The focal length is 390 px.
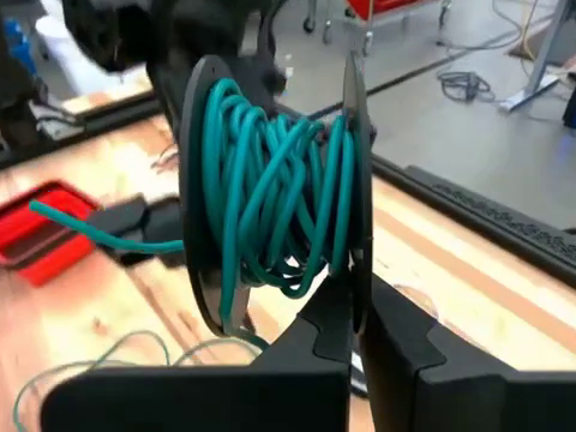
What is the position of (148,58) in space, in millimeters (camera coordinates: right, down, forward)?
(-96, -109, 276)

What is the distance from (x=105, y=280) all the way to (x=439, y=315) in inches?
14.82

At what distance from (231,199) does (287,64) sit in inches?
117.99

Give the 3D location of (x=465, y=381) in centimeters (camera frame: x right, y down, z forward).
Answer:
(2.1, 1.9, 4.4)

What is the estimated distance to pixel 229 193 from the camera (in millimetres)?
96

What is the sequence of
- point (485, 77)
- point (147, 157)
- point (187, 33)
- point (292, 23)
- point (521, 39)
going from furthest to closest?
point (292, 23) → point (521, 39) → point (485, 77) → point (147, 157) → point (187, 33)

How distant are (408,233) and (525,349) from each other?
18.7 centimetres

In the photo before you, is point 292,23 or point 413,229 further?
point 292,23

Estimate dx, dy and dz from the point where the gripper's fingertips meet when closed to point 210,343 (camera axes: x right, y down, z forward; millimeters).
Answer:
(-95, 108, 284)

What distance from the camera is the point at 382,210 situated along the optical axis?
0.53m

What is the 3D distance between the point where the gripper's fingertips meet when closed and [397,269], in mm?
362

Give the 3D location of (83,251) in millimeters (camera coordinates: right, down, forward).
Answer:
(-243, 42, 482)

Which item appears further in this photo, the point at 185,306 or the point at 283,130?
the point at 185,306

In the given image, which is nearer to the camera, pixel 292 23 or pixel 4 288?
pixel 4 288

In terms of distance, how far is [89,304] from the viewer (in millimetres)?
438

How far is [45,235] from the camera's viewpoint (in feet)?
1.68

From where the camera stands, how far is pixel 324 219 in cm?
9.7

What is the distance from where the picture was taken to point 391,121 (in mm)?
2189

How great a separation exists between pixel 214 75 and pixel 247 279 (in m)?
0.06

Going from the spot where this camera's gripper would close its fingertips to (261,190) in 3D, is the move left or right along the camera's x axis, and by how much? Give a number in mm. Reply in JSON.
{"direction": "left", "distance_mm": 26}

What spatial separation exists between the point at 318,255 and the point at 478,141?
2.21 meters

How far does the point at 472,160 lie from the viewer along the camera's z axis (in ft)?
6.18

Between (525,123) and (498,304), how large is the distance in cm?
215.6

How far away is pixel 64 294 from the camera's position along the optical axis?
450mm

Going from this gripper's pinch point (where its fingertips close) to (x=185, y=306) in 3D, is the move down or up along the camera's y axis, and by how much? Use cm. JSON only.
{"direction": "down", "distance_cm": 7.8}

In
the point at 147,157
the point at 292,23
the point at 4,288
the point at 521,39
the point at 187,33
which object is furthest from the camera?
the point at 292,23

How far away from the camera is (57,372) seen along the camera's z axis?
14.98 inches
